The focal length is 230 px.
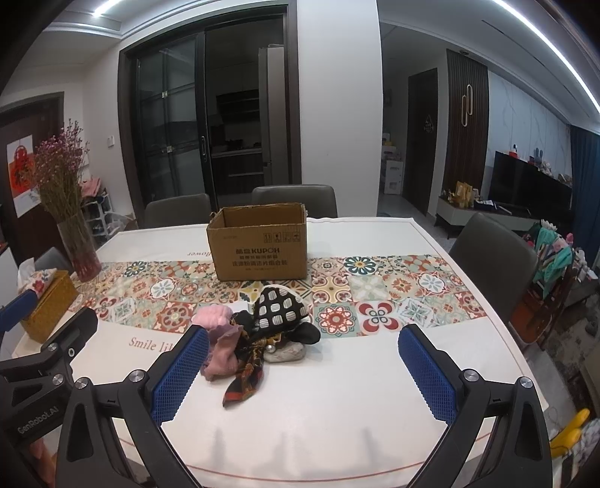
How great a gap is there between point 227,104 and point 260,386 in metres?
3.958

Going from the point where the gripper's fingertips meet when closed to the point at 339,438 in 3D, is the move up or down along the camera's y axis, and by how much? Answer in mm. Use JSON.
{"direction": "down", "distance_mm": 222}

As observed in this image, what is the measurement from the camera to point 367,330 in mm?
432

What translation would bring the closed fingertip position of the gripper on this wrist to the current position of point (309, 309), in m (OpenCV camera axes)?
(0.011, 0.072, 0.363)

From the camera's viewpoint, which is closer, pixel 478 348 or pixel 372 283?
pixel 478 348

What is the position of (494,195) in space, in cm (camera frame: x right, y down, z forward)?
(254.3, -84.8, 221.4)

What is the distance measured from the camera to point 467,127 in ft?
6.188

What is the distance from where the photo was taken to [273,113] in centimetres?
154.5

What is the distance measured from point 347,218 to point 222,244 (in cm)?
55.6

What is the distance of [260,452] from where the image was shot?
23.9 centimetres

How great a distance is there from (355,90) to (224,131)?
281.9 cm

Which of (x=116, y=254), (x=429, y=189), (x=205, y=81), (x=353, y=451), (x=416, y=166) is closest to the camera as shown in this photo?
(x=353, y=451)

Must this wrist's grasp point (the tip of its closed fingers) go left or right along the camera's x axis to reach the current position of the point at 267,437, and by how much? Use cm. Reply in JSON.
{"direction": "left", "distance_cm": 5.3}

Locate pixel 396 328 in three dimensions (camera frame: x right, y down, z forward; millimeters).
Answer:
(189, 142, 430)

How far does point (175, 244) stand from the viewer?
77.4cm

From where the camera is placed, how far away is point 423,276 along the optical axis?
1.875 ft

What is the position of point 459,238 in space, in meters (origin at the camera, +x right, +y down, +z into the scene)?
(0.596, -0.075, 0.735)

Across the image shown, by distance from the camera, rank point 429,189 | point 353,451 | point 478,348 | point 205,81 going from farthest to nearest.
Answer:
point 429,189 > point 205,81 > point 478,348 > point 353,451

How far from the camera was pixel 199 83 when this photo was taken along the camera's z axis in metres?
1.257

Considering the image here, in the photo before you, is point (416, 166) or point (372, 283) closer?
point (372, 283)

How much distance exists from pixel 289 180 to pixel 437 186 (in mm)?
1956

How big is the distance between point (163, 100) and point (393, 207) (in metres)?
3.116

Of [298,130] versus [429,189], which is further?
[429,189]

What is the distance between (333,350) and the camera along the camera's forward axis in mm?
397

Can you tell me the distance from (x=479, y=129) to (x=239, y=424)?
3295 mm

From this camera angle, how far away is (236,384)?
320 millimetres

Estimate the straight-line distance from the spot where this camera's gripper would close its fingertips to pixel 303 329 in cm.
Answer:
26.4
